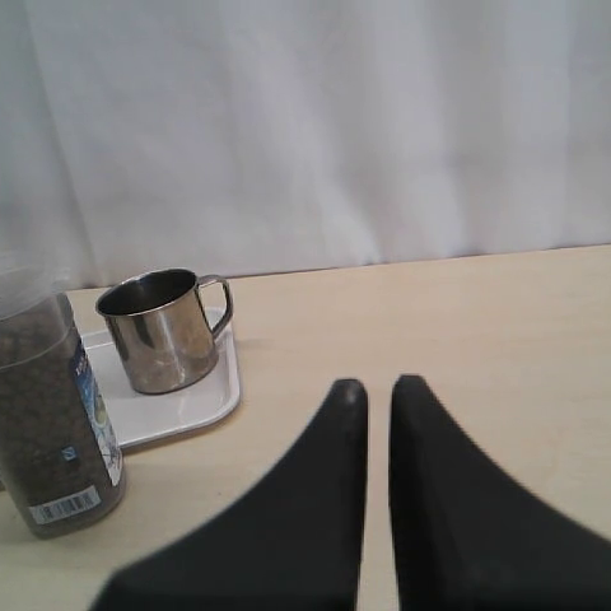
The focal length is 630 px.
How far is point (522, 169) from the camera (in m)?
0.719
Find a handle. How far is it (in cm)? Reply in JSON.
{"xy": [228, 308], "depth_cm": 62.9}
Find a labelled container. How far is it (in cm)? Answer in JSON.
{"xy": [22, 381], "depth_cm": 36.9}
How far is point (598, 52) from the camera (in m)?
0.656
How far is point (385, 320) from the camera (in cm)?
64.4
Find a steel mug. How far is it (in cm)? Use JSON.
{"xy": [152, 312], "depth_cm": 52.3}
